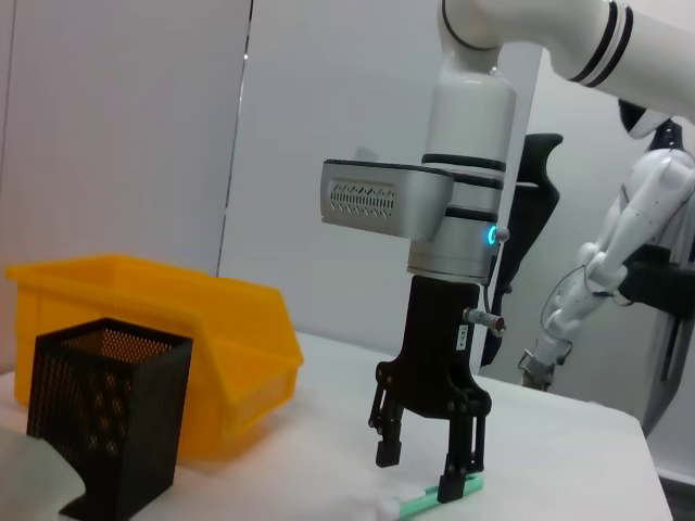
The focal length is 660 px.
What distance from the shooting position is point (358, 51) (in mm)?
886

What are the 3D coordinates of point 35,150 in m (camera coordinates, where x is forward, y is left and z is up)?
(0.618, 0.282, 0.104)

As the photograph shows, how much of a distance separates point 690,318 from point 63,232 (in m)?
1.783

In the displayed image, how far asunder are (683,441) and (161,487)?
1.853 meters

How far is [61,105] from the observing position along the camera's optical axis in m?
0.637

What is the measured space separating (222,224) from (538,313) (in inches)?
72.87

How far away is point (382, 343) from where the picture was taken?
0.923 m

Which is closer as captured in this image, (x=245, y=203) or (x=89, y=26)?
(x=89, y=26)

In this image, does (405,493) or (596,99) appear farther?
(596,99)

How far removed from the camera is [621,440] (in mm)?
717

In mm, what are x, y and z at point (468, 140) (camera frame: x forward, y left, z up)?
(432, -83, 80)

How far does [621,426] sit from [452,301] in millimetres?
441

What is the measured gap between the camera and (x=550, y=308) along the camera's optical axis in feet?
6.704

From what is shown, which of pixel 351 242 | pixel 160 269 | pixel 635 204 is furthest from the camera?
pixel 635 204

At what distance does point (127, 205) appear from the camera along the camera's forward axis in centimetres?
75.6

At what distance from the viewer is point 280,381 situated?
0.576 m

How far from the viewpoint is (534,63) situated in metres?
0.835

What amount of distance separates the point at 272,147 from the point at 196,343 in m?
0.502

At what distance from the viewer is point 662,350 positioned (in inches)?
77.45

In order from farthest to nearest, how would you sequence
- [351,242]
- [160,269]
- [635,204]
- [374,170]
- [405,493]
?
[635,204], [351,242], [160,269], [405,493], [374,170]

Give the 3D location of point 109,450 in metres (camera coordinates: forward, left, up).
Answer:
(0.403, 0.139, -0.114)

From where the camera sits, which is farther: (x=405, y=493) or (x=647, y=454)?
(x=647, y=454)

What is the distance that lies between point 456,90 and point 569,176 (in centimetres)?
215.5
